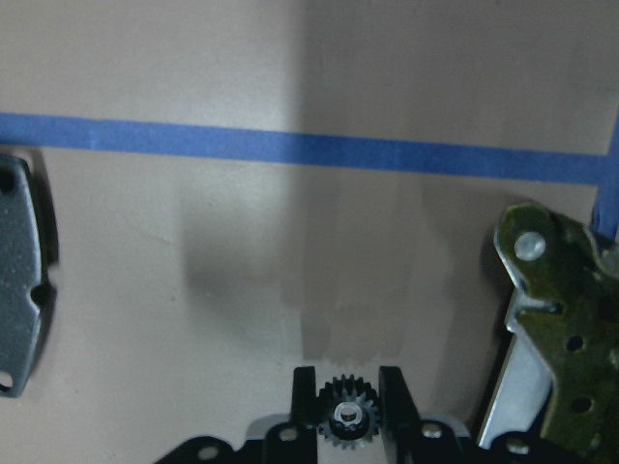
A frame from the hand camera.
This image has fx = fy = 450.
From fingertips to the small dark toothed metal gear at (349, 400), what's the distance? About 0.6 in.
